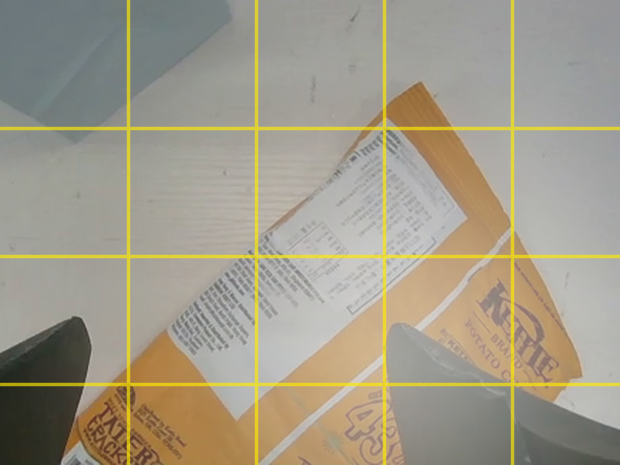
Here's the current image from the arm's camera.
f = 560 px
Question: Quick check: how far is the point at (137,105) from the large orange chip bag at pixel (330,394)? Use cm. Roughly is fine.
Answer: 18

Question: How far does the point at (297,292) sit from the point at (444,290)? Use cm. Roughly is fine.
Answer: 7

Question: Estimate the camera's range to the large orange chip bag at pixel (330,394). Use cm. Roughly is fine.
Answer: 25

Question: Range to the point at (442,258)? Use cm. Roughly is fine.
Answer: 27

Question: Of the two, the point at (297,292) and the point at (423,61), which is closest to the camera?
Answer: point at (297,292)

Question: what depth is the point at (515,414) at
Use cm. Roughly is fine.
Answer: 9

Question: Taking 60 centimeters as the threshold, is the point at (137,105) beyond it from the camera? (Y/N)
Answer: N

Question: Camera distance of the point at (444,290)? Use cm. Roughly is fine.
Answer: 27

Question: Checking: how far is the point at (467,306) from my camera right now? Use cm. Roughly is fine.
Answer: 27

